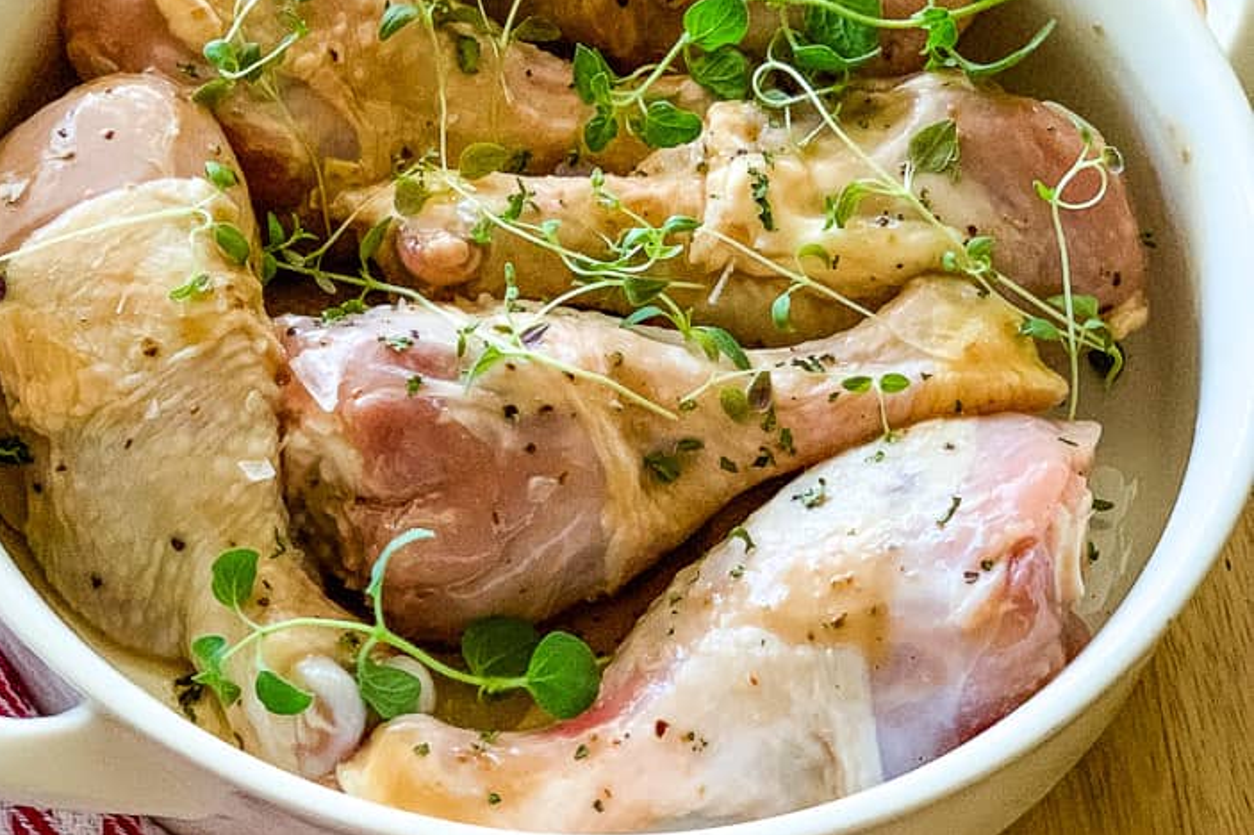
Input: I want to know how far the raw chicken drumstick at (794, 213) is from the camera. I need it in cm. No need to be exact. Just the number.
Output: 66
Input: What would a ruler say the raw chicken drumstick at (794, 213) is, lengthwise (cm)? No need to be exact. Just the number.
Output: 14
